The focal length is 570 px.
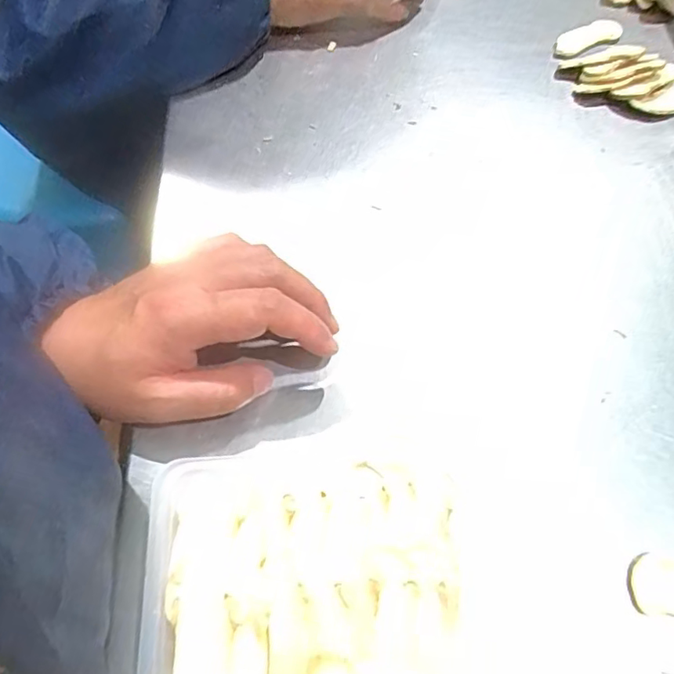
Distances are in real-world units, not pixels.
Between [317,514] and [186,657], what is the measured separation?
0.077 metres

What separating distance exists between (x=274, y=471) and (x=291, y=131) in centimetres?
25.3

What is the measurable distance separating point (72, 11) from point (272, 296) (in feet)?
0.915

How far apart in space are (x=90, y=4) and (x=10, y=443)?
33.8cm

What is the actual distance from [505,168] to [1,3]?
35.5 centimetres

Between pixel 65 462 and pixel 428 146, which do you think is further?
pixel 428 146

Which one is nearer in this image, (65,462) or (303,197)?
(65,462)

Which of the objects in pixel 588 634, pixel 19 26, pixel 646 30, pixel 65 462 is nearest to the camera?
pixel 65 462

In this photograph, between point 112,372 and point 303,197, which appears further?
point 303,197

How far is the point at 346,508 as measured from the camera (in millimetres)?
259

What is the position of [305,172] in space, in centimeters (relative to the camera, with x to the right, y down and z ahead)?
(-2.2, -11.4, 39.2)

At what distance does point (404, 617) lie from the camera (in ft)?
0.776

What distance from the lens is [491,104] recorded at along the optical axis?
0.428 metres

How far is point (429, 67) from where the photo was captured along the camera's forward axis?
0.449 m

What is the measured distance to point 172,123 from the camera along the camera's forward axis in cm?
41.2

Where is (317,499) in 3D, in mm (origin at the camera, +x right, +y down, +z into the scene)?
(-9, 74, 258)

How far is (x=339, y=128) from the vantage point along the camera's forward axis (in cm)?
40.6

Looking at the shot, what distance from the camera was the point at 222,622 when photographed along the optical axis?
23.2 cm

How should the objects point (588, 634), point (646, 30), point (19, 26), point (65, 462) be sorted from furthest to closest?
point (646, 30) > point (19, 26) > point (588, 634) > point (65, 462)

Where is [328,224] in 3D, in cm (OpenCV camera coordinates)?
(-0.6, -8.0, 40.2)

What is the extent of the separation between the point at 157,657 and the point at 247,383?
127 mm

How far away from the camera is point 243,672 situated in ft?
0.761

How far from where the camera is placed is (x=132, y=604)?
0.275 m
